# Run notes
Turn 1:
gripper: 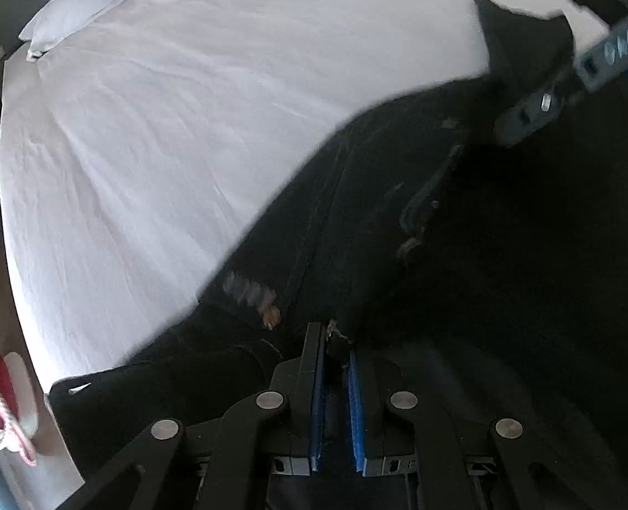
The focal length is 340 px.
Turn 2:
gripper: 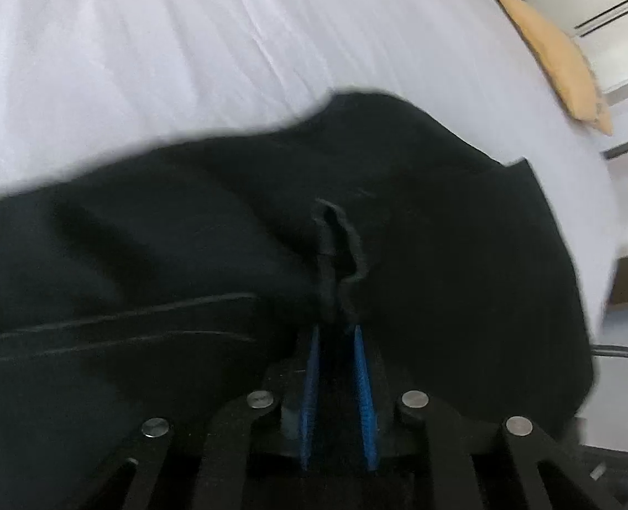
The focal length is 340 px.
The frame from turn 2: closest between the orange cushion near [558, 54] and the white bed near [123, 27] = white bed
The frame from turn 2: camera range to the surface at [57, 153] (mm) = 129
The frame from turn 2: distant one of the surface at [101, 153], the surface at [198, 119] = surface at [198, 119]
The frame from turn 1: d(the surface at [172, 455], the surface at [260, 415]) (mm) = 24
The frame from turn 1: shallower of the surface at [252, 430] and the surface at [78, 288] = surface at [252, 430]
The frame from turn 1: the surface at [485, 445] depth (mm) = 63
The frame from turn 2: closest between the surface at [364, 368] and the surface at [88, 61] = surface at [364, 368]
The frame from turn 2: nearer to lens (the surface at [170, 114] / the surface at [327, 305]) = surface at [327, 305]
